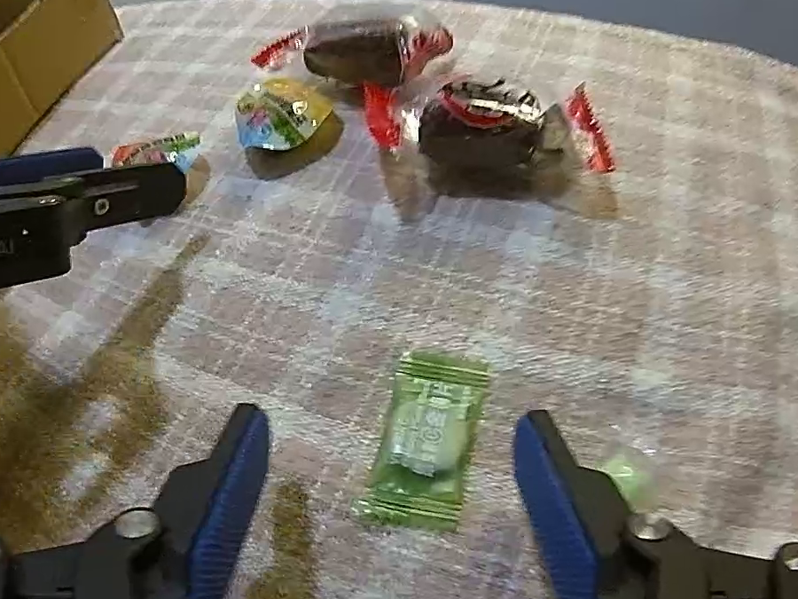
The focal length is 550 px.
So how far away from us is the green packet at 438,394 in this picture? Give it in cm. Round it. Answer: 14 centimeters
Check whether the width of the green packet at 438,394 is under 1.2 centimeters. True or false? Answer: false
